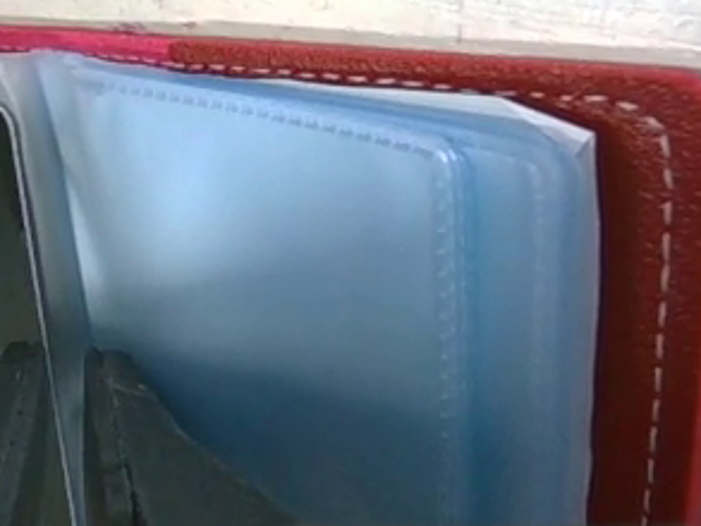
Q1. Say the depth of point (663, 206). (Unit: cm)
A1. 9.2 centimeters

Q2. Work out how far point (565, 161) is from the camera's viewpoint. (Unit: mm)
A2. 90 millimeters

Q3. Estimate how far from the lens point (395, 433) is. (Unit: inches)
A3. 4.3 inches

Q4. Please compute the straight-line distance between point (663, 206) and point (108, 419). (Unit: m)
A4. 0.059 meters

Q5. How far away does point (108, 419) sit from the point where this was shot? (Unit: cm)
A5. 11.3 centimeters

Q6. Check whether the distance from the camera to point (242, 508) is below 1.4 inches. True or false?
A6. False

